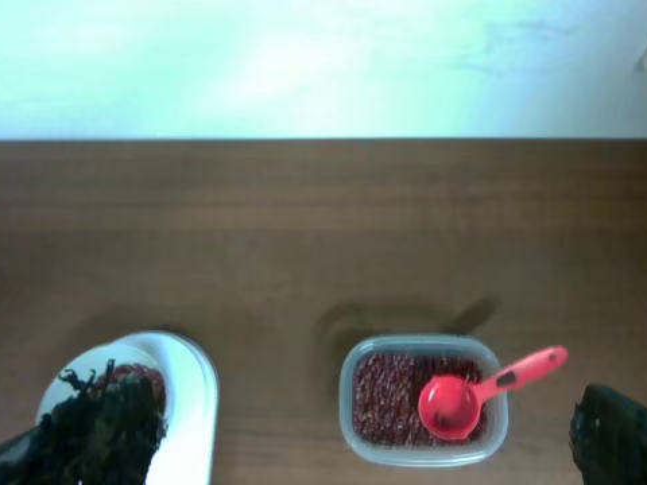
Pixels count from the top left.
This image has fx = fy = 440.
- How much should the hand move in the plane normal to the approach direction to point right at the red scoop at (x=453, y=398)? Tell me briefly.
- It's 8.2 centimetres to the right and 25.6 centimetres down.
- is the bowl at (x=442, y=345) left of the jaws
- Nope.
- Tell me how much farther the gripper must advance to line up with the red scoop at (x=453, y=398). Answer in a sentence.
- The red scoop at (x=453, y=398) lies ahead of the gripper tips, along the gripper axis, by 26.4 centimetres.
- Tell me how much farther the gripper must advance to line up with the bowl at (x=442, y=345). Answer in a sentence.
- For the fingertips to be even with the bowl at (x=442, y=345), the arm must advance 29.5 centimetres.
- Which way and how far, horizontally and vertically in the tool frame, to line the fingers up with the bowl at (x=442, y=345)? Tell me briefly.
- You'd move 7.2 centimetres to the right and 21.4 centimetres down.
